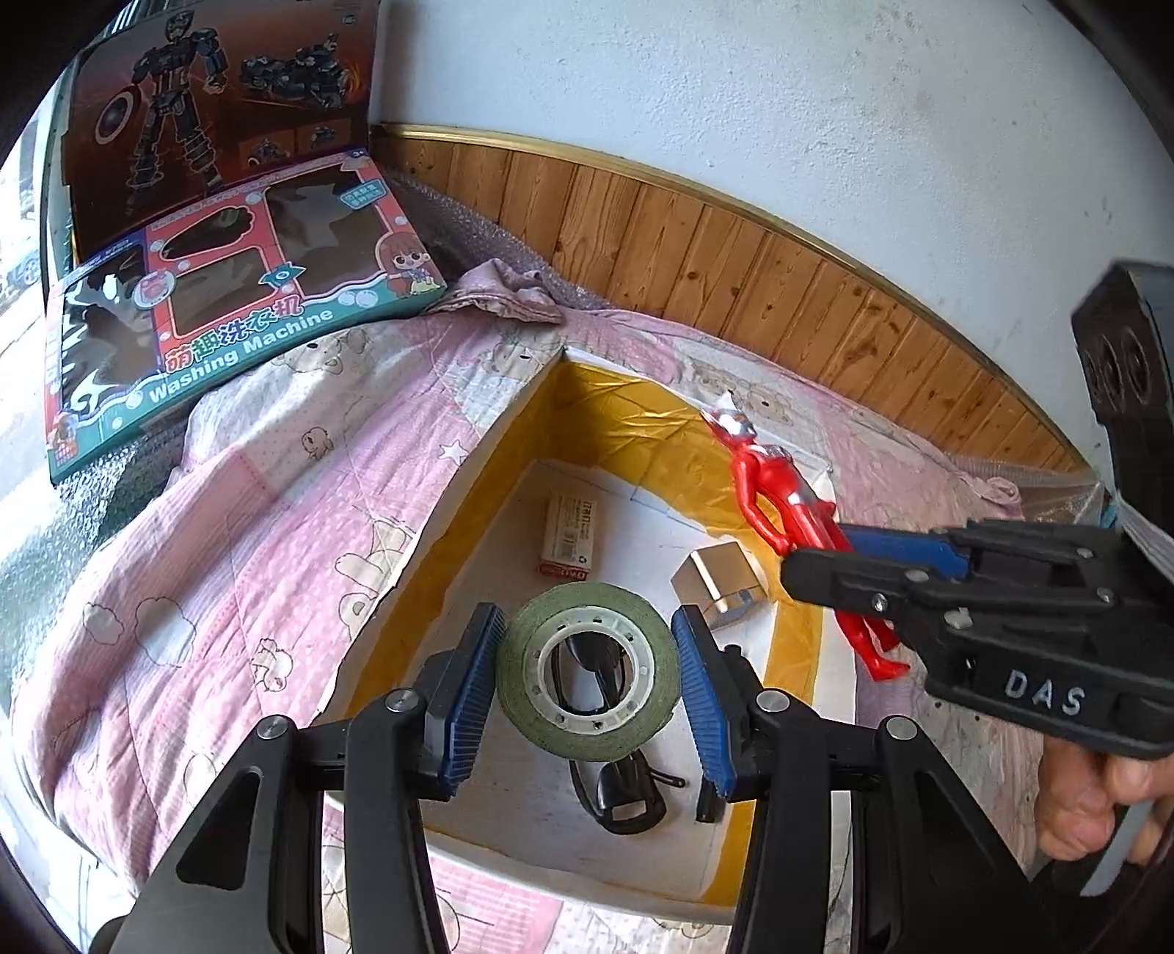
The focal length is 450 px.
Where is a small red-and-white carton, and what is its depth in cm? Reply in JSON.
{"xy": [569, 533], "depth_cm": 34.1}
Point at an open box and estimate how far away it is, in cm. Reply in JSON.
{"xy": [624, 408], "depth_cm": 33.5}
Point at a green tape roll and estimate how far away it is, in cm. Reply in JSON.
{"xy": [588, 723], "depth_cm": 10.4}
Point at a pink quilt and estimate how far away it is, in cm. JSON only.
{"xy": [243, 529], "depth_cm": 27.6}
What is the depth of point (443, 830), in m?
0.190
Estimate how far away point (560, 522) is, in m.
0.345
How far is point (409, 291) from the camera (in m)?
0.422
